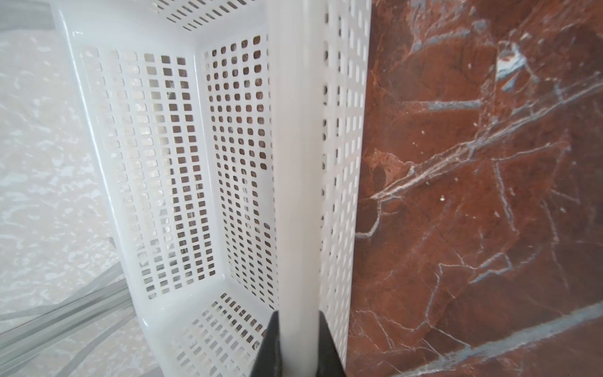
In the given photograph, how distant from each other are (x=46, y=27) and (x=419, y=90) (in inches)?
15.15

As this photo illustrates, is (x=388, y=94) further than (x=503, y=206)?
Yes

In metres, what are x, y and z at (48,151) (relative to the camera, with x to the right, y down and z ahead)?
(-0.320, -0.044, 0.288)

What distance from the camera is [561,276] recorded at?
4.27 inches

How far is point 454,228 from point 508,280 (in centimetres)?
3.4

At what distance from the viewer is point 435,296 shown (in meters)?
0.148

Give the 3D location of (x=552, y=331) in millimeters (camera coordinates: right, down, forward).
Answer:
(127, 67, 115)

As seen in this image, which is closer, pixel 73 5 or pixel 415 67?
pixel 415 67

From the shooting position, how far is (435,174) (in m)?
0.132

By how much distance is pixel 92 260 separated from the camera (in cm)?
37.1

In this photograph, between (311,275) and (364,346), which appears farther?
(364,346)

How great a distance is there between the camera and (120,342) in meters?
0.363

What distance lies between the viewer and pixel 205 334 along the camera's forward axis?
0.249 m

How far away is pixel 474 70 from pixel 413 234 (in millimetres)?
89

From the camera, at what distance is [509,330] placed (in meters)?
0.126

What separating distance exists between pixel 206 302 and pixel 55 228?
0.807 ft

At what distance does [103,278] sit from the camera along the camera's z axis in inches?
15.53

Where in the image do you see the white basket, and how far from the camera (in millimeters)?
(144, 167), 240 millimeters
